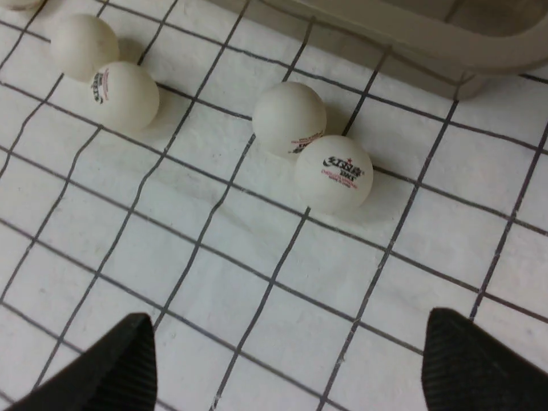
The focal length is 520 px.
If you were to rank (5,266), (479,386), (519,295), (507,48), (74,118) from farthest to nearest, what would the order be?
(74,118) → (5,266) → (519,295) → (507,48) → (479,386)

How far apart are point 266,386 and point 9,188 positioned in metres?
0.201

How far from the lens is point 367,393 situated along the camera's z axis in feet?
0.813

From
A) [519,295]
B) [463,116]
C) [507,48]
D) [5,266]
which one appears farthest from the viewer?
[5,266]

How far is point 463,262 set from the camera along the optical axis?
0.850 ft

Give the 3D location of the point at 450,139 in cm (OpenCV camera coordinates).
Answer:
(9.5, -3.5, 28.1)

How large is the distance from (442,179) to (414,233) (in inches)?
1.30

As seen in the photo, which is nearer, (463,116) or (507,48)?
(507,48)

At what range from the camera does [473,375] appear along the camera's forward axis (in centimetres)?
9.2

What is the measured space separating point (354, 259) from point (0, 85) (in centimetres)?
26.3

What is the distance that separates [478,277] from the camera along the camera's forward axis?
256mm

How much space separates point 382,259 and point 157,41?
0.657 feet

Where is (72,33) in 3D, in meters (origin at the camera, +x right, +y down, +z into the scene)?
(-0.119, -0.102, 0.309)

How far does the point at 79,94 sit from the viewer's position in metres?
0.336

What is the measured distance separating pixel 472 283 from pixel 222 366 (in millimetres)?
132

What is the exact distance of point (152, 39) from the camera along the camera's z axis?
0.338 metres

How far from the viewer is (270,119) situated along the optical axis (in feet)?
0.882

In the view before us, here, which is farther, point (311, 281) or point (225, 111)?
point (225, 111)

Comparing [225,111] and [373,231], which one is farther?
[225,111]

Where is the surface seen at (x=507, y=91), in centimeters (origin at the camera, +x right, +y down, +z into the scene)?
(12.6, -6.1, 28.3)

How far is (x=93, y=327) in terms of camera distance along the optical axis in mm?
285

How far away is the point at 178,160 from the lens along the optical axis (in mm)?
308

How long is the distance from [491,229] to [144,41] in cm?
23.9
